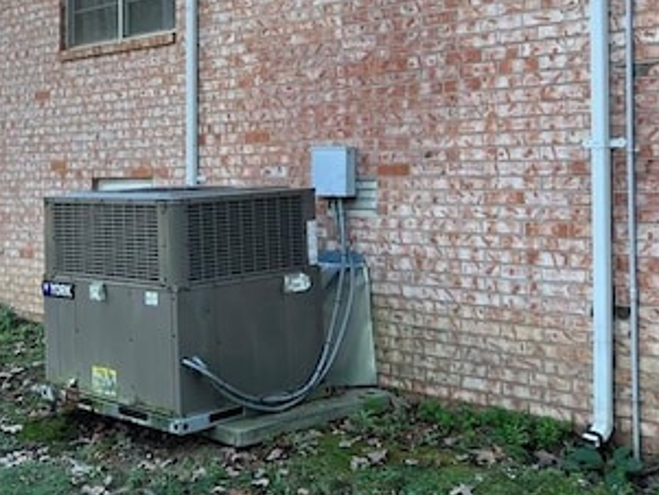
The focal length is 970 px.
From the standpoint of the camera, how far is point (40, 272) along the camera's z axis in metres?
8.90

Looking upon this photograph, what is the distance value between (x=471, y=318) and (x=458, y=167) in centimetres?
86

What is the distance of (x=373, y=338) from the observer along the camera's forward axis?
620 centimetres

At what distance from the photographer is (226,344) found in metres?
5.35

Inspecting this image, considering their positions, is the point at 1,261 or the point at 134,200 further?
the point at 1,261

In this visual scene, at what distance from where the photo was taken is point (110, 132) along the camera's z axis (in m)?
8.07

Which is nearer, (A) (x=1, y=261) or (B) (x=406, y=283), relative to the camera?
(B) (x=406, y=283)

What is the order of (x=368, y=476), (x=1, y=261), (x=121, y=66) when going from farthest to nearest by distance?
(x=1, y=261), (x=121, y=66), (x=368, y=476)

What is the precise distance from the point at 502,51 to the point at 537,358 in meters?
1.67

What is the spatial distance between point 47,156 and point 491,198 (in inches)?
187

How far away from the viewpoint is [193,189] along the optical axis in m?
5.76

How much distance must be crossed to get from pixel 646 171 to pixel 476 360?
1.45 meters

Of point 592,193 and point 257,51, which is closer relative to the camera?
point 592,193

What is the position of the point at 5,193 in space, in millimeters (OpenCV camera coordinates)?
(-3211, -517, 9317)

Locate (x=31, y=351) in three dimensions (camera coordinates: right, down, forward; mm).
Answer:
(-2447, 865, 7858)

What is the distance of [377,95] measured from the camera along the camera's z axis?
19.9ft

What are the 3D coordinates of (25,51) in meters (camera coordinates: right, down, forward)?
(-2.94, -1.89, 9.01)

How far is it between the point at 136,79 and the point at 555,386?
4182 mm

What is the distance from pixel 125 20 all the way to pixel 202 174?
1848mm

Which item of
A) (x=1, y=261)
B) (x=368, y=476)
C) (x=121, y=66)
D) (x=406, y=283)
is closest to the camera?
(x=368, y=476)

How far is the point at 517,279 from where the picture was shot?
5.53 metres

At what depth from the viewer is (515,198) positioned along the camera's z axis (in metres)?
5.49

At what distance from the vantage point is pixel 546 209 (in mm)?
5375
